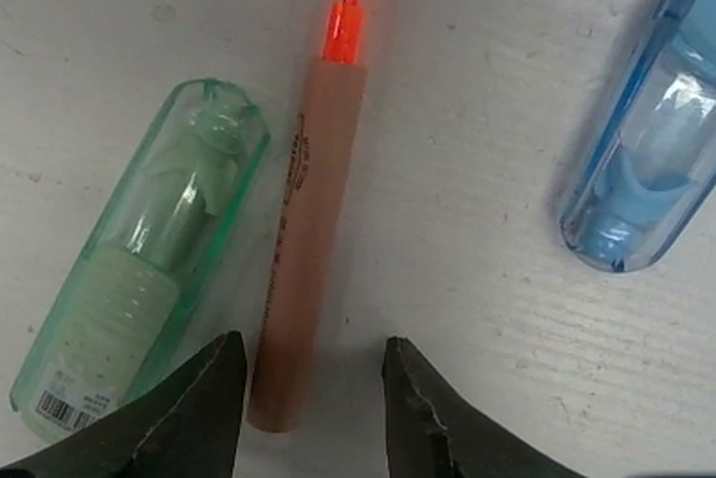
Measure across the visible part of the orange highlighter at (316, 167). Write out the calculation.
Physical size ≈ 1.1 cm
Edge pixels: (291, 163), (346, 173)
Size in pixels = √((346 - 291)² + (173 - 163)²) = 56 px
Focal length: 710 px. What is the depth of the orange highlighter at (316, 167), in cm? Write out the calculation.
Depth = focal length · physical size / size in pixels = 710 · 1.1 / 56 = 13.9 cm
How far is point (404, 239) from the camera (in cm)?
14.2
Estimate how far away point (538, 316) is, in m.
0.144
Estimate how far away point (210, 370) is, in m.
0.120
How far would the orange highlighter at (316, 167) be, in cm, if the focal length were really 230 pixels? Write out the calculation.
Depth = focal length · physical size / size in pixels = 230 · 1.1 / 56 = 4.5 cm
